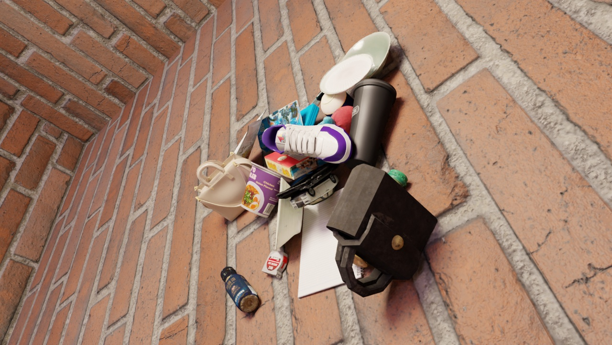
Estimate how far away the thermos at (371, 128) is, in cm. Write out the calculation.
Opposite edges: (376, 79), (368, 164)
Actual span across the line of sight ≈ 20.6 cm
Apparent span = √((376 - 368)² + (164 - 79)²) = 85 px
Focal length ≈ 440 px
Distance from the camera = focal length · actual span / apparent span = 440 · 20.6 / 85 = 106.6 cm
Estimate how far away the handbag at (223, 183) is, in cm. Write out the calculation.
Opposite edges: (233, 153), (233, 220)
Actual span across the line of sight ≈ 19.6 cm
Apparent span = 220 - 153 = 67 px
Distance from the camera = focal length · actual span / apparent span = 440 · 19.6 / 67 = 128.7 cm
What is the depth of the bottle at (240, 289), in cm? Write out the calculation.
Opposite edges: (223, 269), (255, 310)
Actual span across the line of sight ≈ 13.2 cm
Apparent span = √((255 - 223)² + (310 - 269)²) = 52 px
Distance from the camera = focal length · actual span / apparent span = 440 · 13.2 / 52 = 111.7 cm
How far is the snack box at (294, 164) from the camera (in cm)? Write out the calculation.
Opposite edges: (264, 158), (318, 166)
Actual span across the line of sight ≈ 14.6 cm
Apparent span = √((318 - 264)² + (166 - 158)²) = 55 px
Distance from the camera = focal length · actual span / apparent span = 440 · 14.6 / 55 = 116.8 cm
